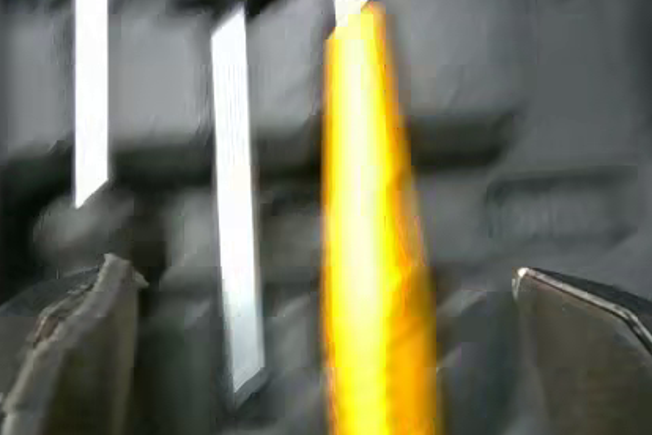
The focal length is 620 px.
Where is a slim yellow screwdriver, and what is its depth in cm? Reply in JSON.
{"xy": [378, 338], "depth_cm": 10.2}
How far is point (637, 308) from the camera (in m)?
0.076
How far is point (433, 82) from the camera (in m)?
0.112
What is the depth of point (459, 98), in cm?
11.2
